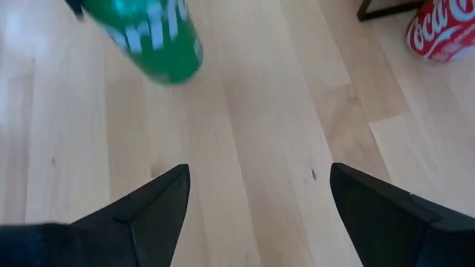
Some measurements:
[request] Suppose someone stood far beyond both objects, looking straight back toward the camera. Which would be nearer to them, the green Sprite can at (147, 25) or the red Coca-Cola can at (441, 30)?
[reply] The red Coca-Cola can
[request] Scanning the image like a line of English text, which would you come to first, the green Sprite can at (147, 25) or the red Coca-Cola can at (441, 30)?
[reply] The green Sprite can
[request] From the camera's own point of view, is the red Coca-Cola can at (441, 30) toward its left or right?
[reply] Right
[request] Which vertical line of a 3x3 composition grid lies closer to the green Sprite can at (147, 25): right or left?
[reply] Left
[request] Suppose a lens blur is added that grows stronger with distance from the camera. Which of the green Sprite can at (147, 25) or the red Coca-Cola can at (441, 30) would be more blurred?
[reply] The red Coca-Cola can
